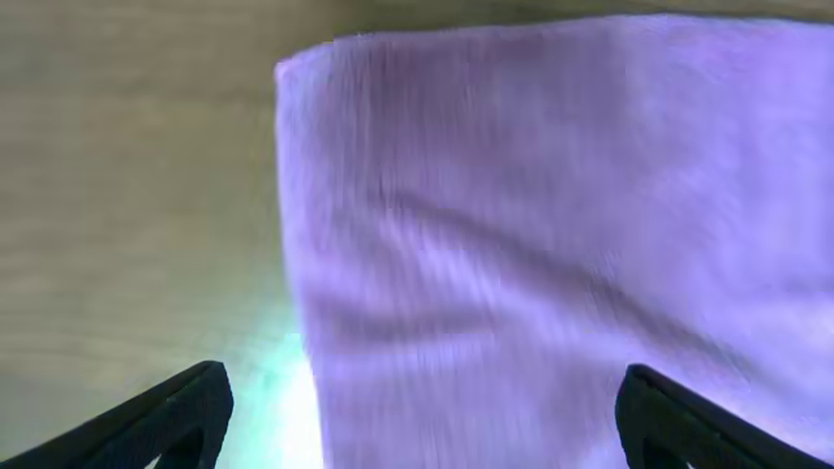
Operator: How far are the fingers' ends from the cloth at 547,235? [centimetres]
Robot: Approximately 14.7 centimeters
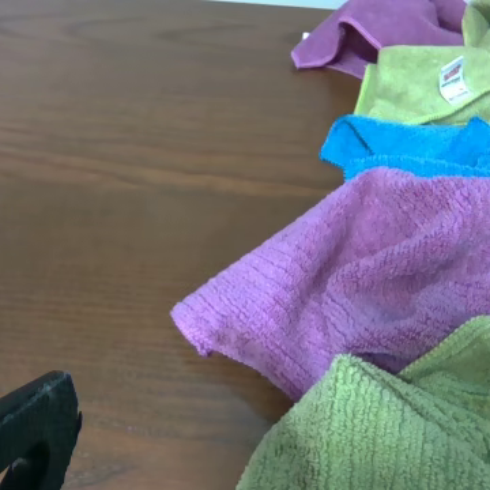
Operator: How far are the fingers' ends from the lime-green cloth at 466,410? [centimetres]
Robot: Approximately 11.0 centimeters
